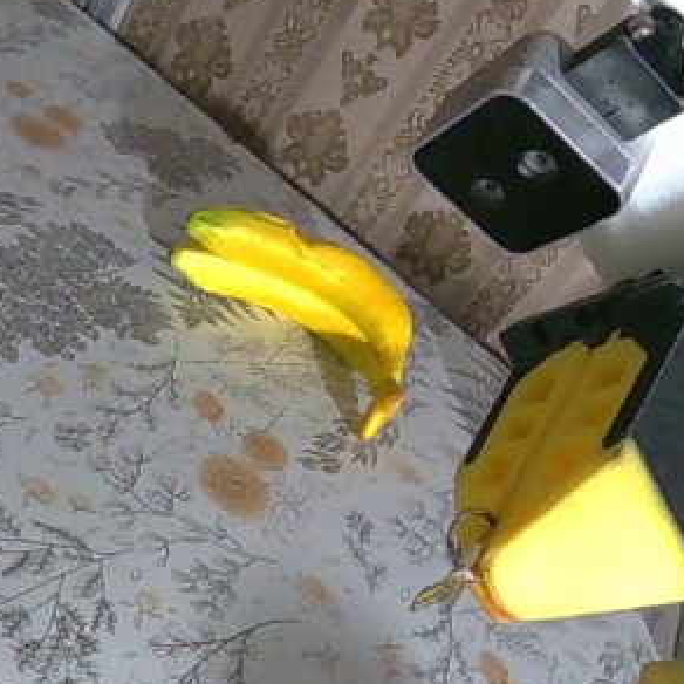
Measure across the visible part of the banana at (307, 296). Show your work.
Physical size ≈ 15.6 cm
Opposite edges: (212, 209), (402, 383)
Apparent size = √((402 - 212)² + (383 - 209)²) = 258 px
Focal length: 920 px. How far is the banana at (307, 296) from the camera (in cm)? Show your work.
Distance from the camera = focal length · physical size / apparent size = 920 · 15.6 / 258 = 55.6 cm
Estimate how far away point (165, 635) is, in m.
0.375
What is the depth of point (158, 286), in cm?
56.2
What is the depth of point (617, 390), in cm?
18.6
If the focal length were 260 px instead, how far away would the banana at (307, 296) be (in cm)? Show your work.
Distance from the camera = focal length · physical size / apparent size = 260 · 15.6 / 258 = 15.7 cm
